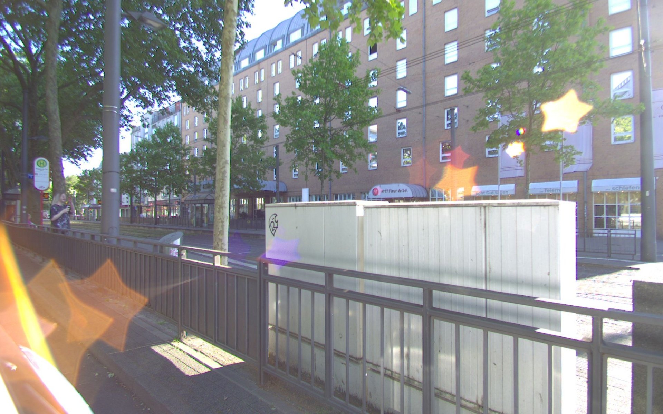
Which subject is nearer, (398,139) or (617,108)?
(617,108)

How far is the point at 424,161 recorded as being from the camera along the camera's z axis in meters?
30.9

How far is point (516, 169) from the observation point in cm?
2156

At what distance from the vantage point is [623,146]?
856 inches

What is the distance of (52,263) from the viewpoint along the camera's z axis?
8380mm

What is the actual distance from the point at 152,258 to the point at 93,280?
14.5 feet

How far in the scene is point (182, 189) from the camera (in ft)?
135

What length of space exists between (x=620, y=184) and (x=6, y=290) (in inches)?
1140

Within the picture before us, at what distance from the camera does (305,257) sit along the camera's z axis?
12.8 metres

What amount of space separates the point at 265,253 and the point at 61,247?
744 cm

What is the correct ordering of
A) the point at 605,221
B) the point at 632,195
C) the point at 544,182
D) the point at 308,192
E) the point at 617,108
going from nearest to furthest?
the point at 617,108 → the point at 632,195 → the point at 544,182 → the point at 605,221 → the point at 308,192

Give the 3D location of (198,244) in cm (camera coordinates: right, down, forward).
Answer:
(-709, 207, 1908)

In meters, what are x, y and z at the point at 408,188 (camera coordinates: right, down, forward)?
(6.91, -1.41, 28.92)

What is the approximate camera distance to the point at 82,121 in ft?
64.5

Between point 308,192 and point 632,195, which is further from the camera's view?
point 308,192

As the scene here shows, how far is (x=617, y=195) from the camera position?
22109 mm

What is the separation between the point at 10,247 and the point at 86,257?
39.9 feet

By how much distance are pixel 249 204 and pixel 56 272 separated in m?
42.0

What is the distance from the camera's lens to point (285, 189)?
4408 cm

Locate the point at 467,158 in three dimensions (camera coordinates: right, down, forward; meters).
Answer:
(11.57, -3.80, 28.35)

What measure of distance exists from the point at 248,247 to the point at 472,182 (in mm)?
19550

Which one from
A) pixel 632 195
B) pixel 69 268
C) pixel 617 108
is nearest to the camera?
pixel 69 268
